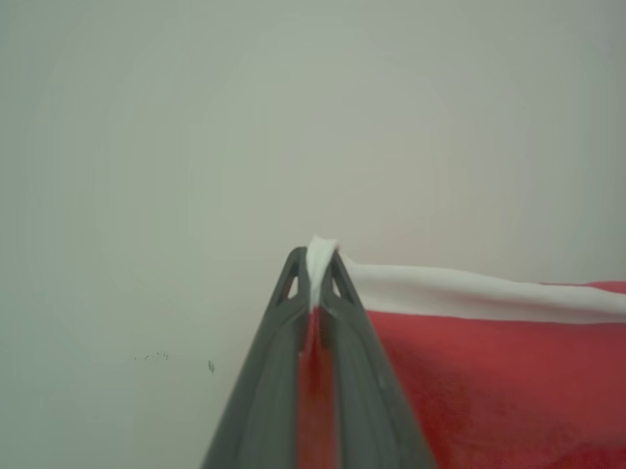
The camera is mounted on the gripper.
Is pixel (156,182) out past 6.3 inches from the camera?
Yes
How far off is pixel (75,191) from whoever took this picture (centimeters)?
17.9 centimeters, roughly.
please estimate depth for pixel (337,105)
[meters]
Approximately 0.286 meters.
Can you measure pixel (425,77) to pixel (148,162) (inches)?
~10.0 inches
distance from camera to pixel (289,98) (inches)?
It's roughly 10.7 inches from the lens.
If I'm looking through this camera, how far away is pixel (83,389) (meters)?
The depth is 0.188 meters.
